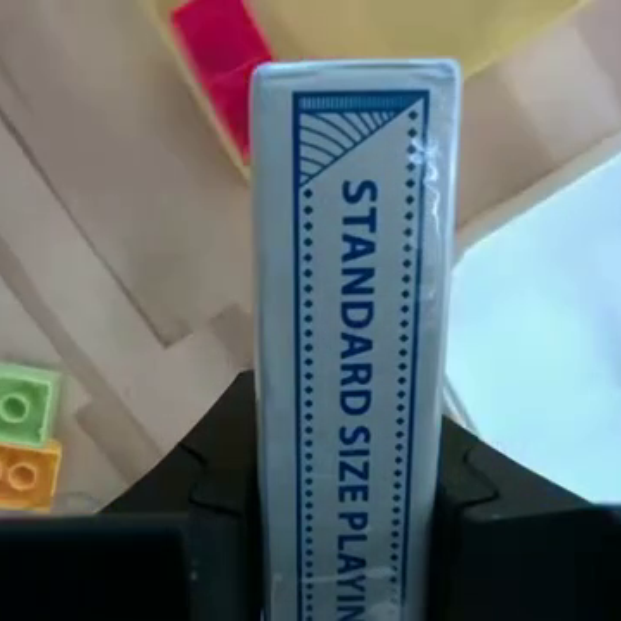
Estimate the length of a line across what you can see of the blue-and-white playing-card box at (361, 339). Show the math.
True size ~ 1.9 cm
Edge pixels: (257, 339), (445, 339)
Size in pixels = 445 - 257 = 188 px
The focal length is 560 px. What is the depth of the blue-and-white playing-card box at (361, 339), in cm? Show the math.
Distance = focal length * true size / size in pixels = 560 * 1.9 / 188 = 5.7 cm
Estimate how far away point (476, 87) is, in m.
0.28
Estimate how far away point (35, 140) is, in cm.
26.5
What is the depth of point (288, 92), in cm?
5.1
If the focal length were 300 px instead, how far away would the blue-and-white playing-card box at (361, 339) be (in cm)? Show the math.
Distance = focal length * true size / size in pixels = 300 * 1.9 / 188 = 3.0 cm
